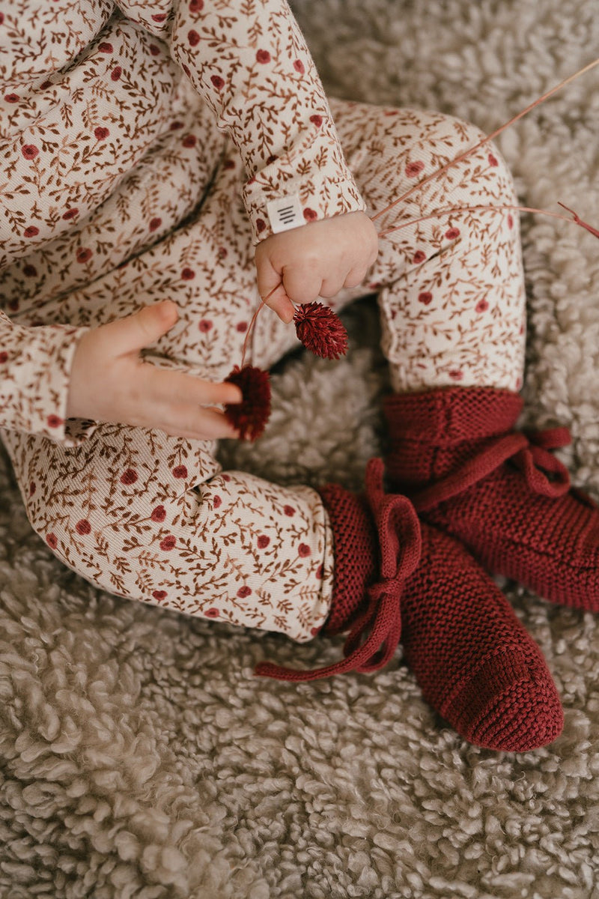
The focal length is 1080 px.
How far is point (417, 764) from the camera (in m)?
0.41
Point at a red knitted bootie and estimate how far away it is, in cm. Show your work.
Location: (431, 621)
Opposite edges: (320, 491), (544, 742)
Apparent span = √((544 - 320)² + (742 - 491)²) = 336 px
True span ≈ 12.8 cm
Distance from the camera = focal length × true span / apparent span = 1080 × 12.8 / 336 = 41.1 cm
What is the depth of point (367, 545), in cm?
41.8
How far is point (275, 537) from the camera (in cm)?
40.7
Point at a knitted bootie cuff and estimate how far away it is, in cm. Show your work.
Location: (348, 556)
Opposite edges: (347, 629), (348, 491)
Apparent span = √((348 - 347)² + (629 - 491)²) = 138 px
True span ≈ 5.3 cm
Distance from the camera = focal length × true span / apparent span = 1080 × 5.3 / 138 = 41.5 cm
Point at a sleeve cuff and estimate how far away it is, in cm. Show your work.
Location: (297, 202)
Opposite edges: (247, 211), (359, 193)
Apparent span = √((359 - 247)² + (211 - 193)²) = 113 px
True span ≈ 4.0 cm
Distance from the camera = focal length × true span / apparent span = 1080 × 4.0 / 113 = 38.2 cm
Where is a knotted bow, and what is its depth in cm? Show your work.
Location: (379, 593)
Opposite edges: (341, 673), (406, 498)
Apparent span = √((406 - 341)² + (673 - 498)²) = 187 px
True span ≈ 7.1 cm
Distance from the camera = focal length × true span / apparent span = 1080 × 7.1 / 187 = 41.0 cm
